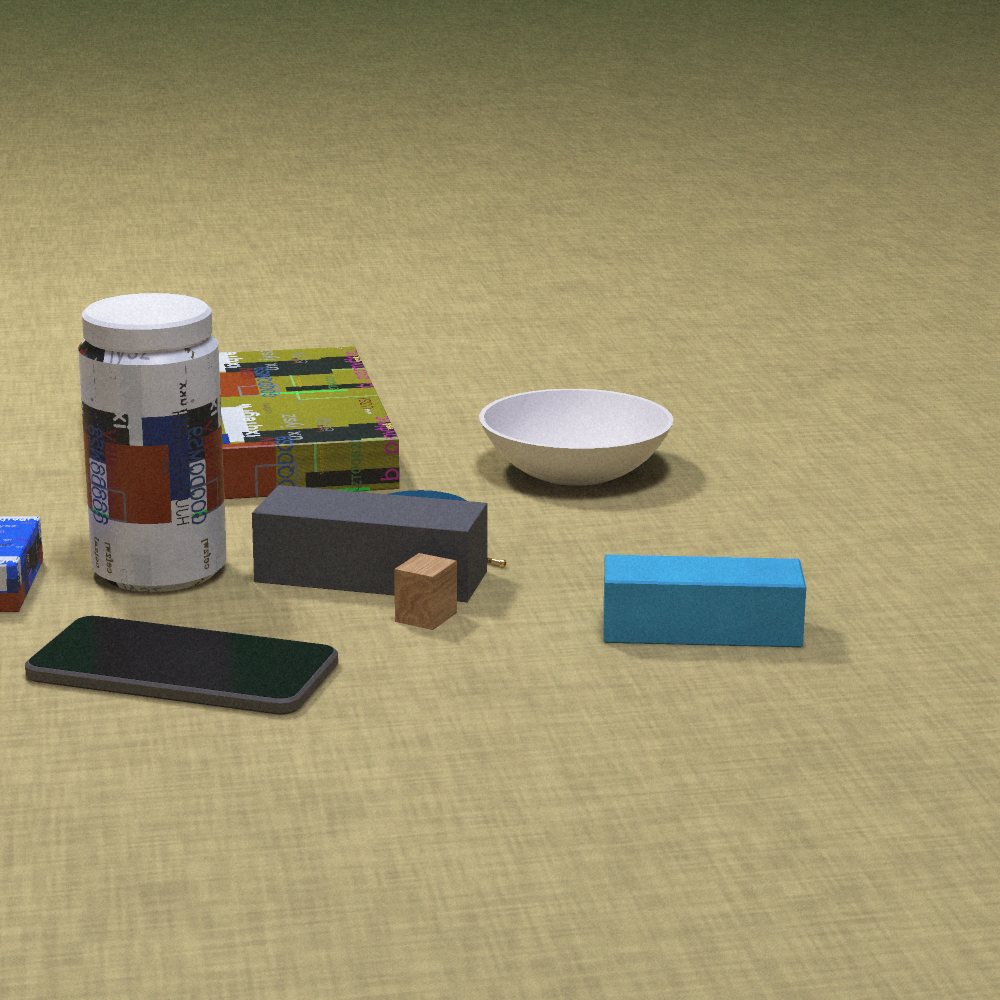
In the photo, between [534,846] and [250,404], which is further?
[250,404]

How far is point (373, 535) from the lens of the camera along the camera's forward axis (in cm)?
115.8

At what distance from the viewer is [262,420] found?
1343 mm

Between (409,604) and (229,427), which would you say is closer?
(409,604)

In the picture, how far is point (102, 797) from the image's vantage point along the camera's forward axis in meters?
0.952

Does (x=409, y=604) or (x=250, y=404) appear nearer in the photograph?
(x=409, y=604)

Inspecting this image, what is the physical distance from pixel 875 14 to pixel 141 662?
252.9 centimetres

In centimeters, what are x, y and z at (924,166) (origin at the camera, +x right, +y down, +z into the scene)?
(43.5, -34.2, 225.2)

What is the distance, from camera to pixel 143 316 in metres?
1.133

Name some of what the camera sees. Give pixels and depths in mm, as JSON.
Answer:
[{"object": "jar", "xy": [152, 441], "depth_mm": 1135}, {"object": "phone", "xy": [184, 664], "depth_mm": 1063}]

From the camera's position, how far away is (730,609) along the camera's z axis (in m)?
1.101

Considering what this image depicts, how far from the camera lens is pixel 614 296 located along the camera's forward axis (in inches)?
69.07

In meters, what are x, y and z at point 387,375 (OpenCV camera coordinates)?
(-0.079, -0.088, 1.546)

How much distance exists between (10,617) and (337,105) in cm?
152.2

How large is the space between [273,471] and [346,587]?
0.513ft

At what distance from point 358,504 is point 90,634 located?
0.549 feet

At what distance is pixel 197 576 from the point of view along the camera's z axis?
1.170 metres

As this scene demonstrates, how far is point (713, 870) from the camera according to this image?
89.6 cm
